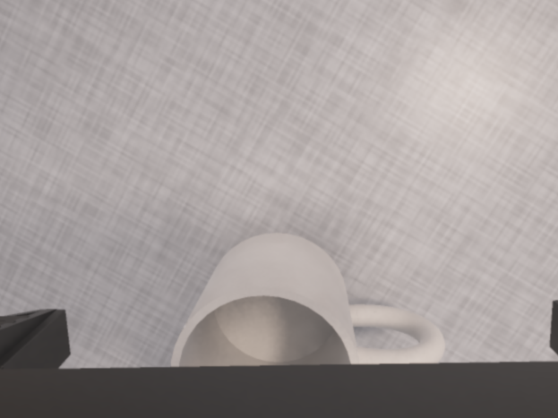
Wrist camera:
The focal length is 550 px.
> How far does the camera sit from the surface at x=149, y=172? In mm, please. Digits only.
263
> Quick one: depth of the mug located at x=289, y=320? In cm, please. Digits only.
27.0
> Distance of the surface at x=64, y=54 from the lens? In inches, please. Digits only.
10.0
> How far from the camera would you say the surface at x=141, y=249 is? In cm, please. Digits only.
27.1
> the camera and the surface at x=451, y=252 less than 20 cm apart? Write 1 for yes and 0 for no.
0
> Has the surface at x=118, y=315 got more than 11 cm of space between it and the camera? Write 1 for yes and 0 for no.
1
